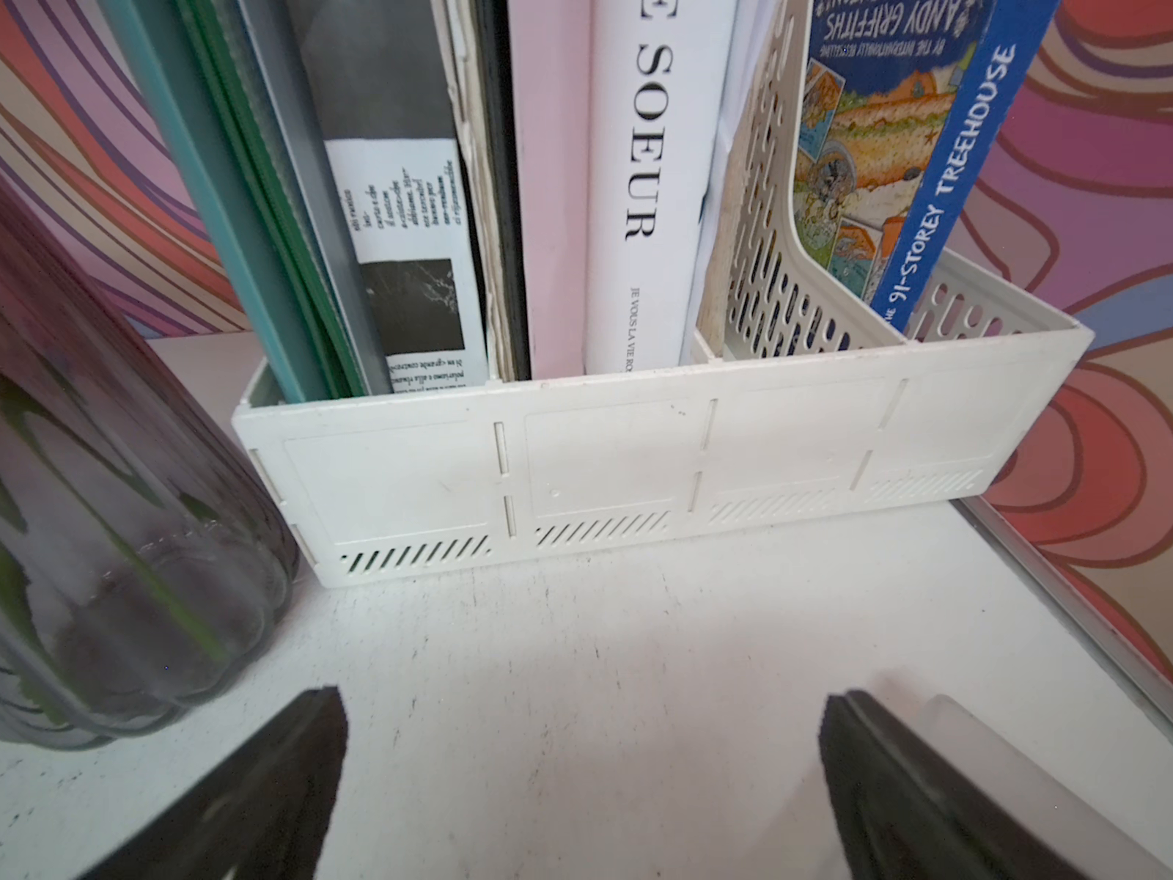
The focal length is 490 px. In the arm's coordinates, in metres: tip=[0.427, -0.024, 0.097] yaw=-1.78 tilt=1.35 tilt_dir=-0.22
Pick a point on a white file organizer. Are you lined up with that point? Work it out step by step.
White file organizer: at (462, 478)
Going straight down, the gripper lands at: (583, 852)
Offset right in the picture ≈ -0.050 m
Offset up in the picture ≈ 0.097 m
Picture right, in the arm's axes = (cos(yaw), sin(yaw)) = (cos(-1.78), sin(-1.78)) = (-0.208, -0.978)
Picture up, in the arm's axes = (-sin(yaw), cos(yaw)) = (0.978, -0.208)
Move = offset right × picture right + offset up × picture up = -0.050 × (-0.208, -0.978) + 0.097 × (0.978, -0.208) = (0.105, 0.029) m
Target = tip + move = (0.427, -0.024) + (0.105, 0.029) = (0.532, 0.005) m
Length of the move = √(0.105² + 0.029²) = 0.109 m
Lined up (within 0.02 m)? 0.109 ≥ 0.02, so no
